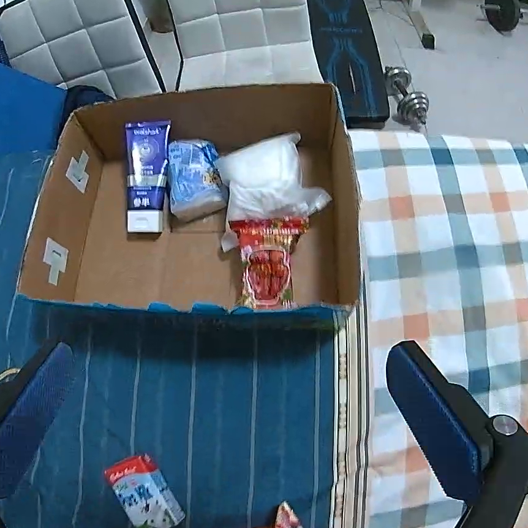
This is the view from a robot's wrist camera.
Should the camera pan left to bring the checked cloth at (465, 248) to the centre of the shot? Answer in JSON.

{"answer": "no"}

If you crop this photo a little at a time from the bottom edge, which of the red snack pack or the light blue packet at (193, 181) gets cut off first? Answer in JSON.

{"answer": "the red snack pack"}

